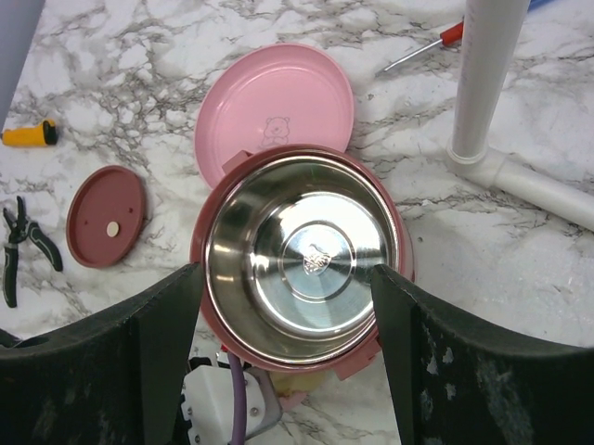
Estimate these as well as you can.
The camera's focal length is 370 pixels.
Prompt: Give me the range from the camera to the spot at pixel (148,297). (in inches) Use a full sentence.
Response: Seen from the camera, the spot at pixel (148,297) lies at a depth of 4.2in.

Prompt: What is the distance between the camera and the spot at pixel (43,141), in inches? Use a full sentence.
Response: The range from the camera to the spot at pixel (43,141) is 22.3in.

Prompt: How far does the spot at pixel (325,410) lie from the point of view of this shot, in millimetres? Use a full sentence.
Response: The distance between the lens and the spot at pixel (325,410) is 363mm.

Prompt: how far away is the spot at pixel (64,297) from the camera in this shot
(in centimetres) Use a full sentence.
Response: The distance from the camera to the spot at pixel (64,297) is 51.8cm.

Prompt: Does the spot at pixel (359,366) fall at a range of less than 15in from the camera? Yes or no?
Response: Yes.

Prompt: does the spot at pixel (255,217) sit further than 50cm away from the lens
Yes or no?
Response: No.

